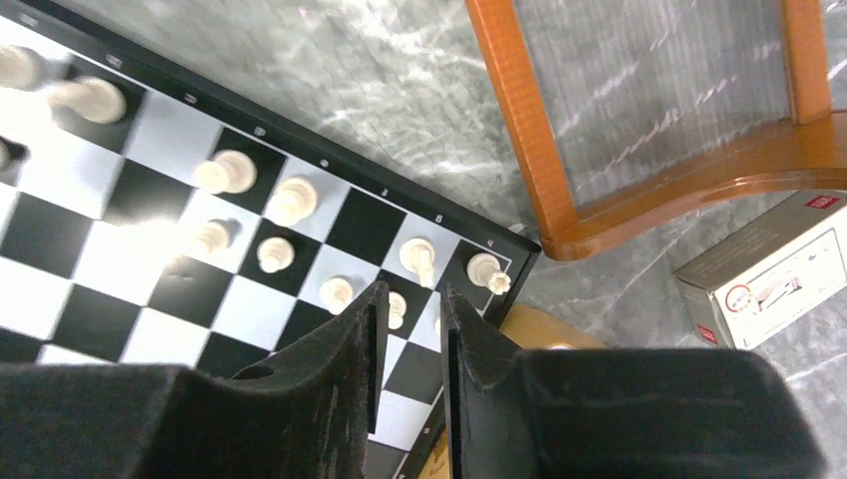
- What's the distance to the pawn at (x=89, y=95) from the camera position, in centimetres? Roughly is fine. Return JSON.
- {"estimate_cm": 17}
- gripper to the pawn at (x=89, y=95): go left or go right? Return JSON.
- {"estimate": "left"}
- do i go right to grab the board at (x=113, y=301)? Return JSON.
- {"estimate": false}
